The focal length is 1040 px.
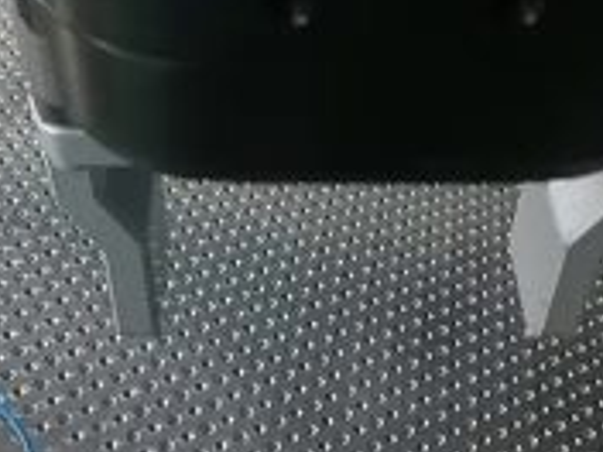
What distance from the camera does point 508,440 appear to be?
655 mm

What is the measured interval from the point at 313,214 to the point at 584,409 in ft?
0.785

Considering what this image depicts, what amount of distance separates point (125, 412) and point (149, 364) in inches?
1.61

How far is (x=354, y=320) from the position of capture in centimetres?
70.6

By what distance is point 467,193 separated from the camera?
0.856 m

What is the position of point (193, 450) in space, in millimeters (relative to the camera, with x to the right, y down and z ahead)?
(-62, 128, 588)

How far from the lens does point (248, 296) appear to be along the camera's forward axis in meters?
0.697

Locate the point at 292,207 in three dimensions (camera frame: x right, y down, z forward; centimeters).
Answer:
(-0.7, -1.4, 78.4)

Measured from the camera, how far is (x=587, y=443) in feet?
2.201

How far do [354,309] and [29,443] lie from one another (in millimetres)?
247

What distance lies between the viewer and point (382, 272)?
2.466 feet

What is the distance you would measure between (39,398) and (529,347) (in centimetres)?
34.0

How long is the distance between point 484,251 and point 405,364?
15.4 cm

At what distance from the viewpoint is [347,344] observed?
0.687 meters

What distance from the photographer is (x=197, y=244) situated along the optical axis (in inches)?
28.54

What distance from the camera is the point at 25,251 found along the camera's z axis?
26.65 inches

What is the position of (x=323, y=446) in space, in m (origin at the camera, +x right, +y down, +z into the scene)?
(0.013, 0.131, 0.614)
